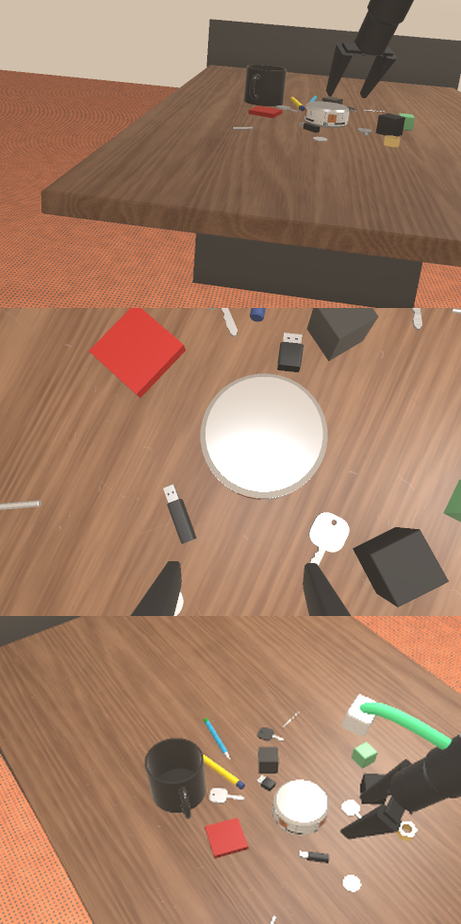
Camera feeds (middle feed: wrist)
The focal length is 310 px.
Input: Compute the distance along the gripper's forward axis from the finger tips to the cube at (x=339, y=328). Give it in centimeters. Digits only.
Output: 10.9
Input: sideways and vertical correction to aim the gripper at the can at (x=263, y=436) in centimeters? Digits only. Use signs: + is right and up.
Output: 1.3, 5.4
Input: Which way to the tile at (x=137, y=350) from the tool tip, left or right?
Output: left
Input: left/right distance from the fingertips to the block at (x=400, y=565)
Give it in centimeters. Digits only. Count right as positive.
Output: 9.8
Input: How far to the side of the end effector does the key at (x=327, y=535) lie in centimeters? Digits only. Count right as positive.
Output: 6.1
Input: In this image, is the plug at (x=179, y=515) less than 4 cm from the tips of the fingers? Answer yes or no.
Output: No.
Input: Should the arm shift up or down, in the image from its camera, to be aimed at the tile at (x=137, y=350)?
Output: up
